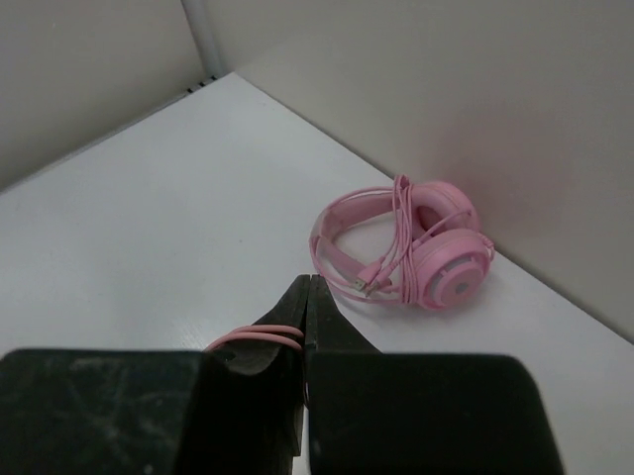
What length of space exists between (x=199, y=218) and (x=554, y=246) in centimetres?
47.4

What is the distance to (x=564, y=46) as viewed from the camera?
311 millimetres

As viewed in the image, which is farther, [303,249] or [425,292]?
[303,249]

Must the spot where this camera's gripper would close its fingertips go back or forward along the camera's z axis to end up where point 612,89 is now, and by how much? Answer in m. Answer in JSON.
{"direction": "forward", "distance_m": 0.156}

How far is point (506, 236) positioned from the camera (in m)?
0.496

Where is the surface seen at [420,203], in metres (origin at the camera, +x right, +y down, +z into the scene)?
(0.115, -0.038, 0.472)

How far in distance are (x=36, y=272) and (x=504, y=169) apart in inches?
24.71

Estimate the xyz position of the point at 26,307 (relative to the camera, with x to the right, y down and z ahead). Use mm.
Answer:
(-396, 96, 507)

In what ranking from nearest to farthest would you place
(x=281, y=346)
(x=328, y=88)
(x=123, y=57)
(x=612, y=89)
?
(x=281, y=346)
(x=612, y=89)
(x=328, y=88)
(x=123, y=57)

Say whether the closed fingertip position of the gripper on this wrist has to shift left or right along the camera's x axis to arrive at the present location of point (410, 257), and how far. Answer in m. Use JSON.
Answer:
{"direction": "right", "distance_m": 0.099}

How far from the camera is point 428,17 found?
387 millimetres

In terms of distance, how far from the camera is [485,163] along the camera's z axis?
0.449 meters

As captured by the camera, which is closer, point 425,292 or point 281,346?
point 281,346

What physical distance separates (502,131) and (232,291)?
372 mm

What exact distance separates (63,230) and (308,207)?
0.369 m

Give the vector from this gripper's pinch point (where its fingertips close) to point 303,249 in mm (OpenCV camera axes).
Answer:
(-25, 2, 392)

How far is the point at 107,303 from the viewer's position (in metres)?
0.506

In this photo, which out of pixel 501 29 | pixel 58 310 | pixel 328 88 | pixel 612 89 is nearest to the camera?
pixel 612 89

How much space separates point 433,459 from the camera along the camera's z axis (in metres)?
0.028

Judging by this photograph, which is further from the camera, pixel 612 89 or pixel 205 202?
pixel 205 202

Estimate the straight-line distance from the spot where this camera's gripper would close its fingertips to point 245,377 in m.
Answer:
0.107

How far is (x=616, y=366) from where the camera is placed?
0.432 meters

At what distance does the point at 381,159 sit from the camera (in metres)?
0.599

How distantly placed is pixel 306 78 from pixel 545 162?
1.252ft

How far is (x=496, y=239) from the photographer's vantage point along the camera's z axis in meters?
0.514

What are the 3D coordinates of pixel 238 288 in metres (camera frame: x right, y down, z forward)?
(-0.115, 0.071, 0.511)

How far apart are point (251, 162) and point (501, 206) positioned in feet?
1.272
